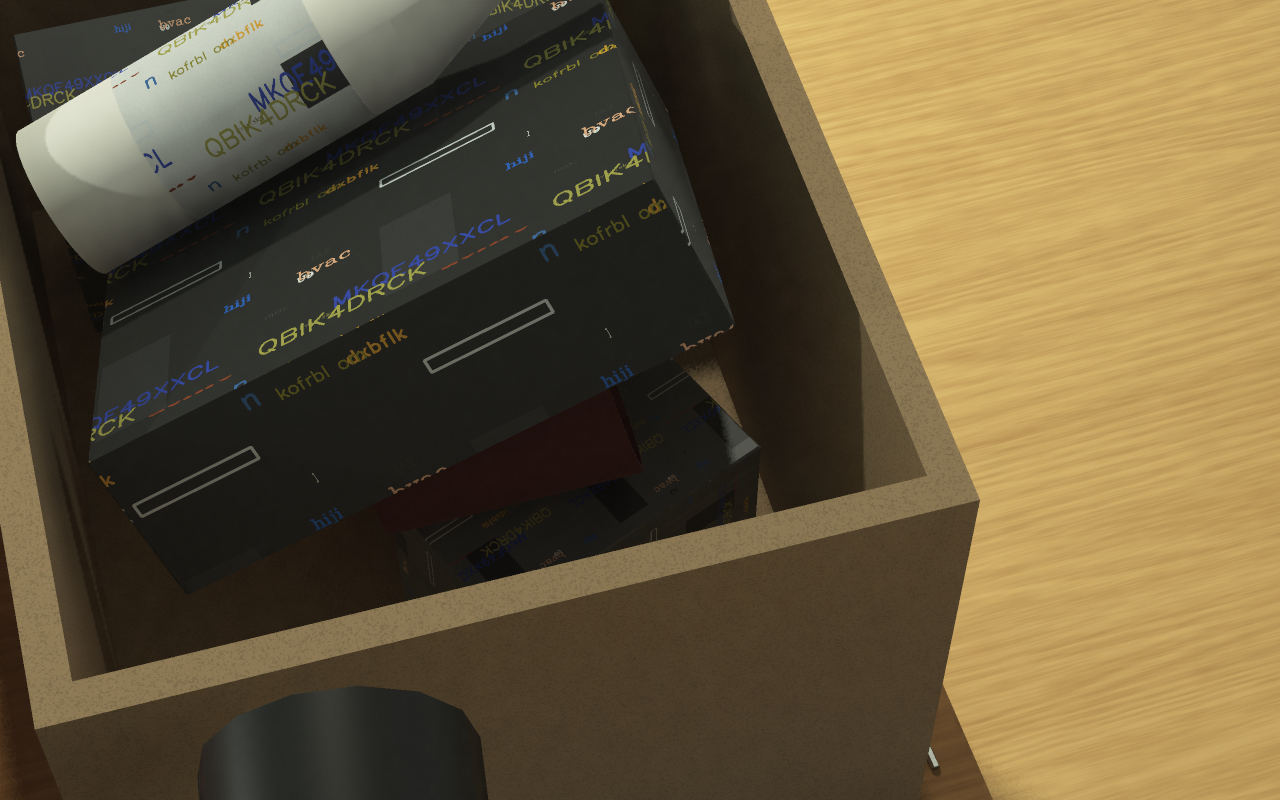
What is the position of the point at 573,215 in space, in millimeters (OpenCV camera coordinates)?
(-21, -59, 827)

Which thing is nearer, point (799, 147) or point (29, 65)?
point (799, 147)

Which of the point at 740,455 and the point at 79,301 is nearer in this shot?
the point at 740,455

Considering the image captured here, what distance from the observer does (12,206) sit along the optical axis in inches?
40.61

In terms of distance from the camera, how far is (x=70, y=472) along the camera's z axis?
100.9 centimetres

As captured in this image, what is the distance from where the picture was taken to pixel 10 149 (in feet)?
3.646

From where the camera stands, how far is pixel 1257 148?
2256 mm

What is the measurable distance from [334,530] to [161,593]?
0.075m

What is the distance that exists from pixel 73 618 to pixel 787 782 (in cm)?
26.9

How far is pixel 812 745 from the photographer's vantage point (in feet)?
3.043

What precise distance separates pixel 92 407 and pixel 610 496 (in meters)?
0.252

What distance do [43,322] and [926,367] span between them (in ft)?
3.816

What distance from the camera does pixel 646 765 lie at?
2.963ft

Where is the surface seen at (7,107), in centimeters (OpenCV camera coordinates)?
(-27.1, -12.5, 110.7)

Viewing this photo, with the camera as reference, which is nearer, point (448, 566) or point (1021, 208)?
point (448, 566)

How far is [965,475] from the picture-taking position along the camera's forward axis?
2.701 feet

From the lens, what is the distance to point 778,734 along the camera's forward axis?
2.994ft

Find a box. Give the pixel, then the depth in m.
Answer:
(403,297), 0.837 m
